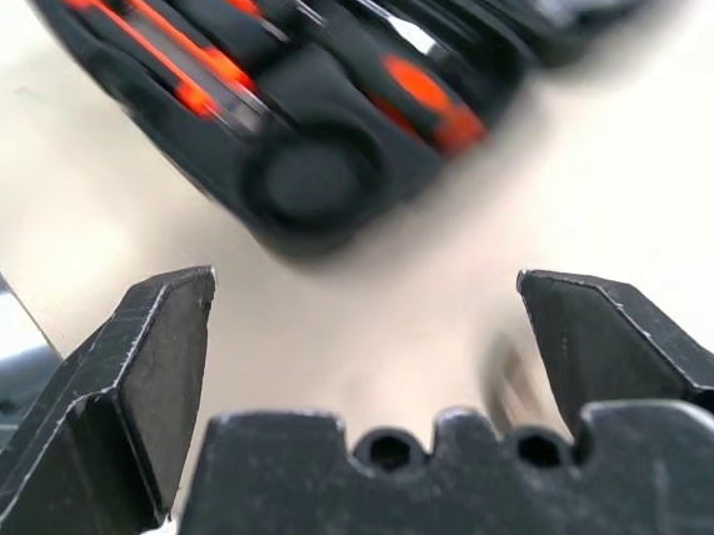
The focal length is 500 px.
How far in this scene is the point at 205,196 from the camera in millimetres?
199

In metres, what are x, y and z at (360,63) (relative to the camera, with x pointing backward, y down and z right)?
(-0.214, -0.088, 0.002)

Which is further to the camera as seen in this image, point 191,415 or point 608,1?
point 608,1

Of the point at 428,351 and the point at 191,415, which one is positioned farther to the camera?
the point at 428,351

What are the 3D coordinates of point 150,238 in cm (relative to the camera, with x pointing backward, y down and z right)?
(-20.3, -1.2, -8.5)

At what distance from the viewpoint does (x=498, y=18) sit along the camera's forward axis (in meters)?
0.22

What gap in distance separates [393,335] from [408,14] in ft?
0.50

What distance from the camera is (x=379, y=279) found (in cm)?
19.4

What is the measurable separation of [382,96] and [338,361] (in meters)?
0.11

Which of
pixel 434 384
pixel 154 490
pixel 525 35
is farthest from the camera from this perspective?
pixel 525 35

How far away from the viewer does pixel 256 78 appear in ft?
0.73

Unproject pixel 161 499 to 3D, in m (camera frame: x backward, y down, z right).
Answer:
(-0.066, 0.032, -0.026)

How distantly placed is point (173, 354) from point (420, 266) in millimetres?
133

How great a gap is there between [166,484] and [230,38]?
0.21 metres

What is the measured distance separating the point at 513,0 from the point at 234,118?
0.14 metres

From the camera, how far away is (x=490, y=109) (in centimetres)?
20.8

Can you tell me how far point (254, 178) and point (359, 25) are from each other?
9.2cm

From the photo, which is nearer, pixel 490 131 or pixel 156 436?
pixel 156 436

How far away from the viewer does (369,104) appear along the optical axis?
203 mm

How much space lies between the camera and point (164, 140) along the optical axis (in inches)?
7.66

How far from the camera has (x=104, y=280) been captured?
0.20m

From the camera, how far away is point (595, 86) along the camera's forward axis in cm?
23.1

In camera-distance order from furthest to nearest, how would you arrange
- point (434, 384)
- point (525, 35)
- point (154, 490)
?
point (525, 35)
point (434, 384)
point (154, 490)
